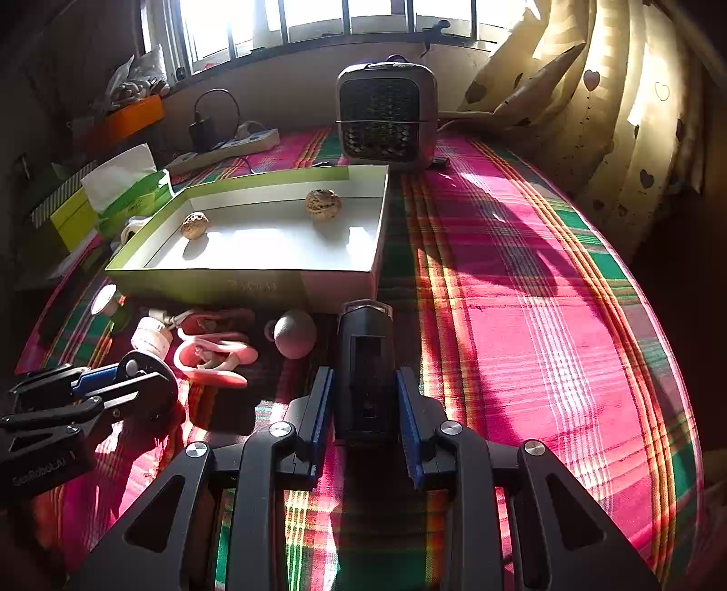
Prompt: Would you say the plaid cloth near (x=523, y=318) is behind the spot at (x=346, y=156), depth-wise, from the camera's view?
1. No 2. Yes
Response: 1

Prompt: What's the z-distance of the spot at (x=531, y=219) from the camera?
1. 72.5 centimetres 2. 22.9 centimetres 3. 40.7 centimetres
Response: 2

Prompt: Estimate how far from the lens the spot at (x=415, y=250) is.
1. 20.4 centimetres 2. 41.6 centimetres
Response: 1

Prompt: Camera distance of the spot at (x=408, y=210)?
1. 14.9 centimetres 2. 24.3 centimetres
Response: 2

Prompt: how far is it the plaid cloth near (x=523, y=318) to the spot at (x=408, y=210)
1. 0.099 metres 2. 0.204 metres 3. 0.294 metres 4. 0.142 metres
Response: 4

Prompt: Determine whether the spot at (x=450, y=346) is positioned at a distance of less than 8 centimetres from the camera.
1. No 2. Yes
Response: 1

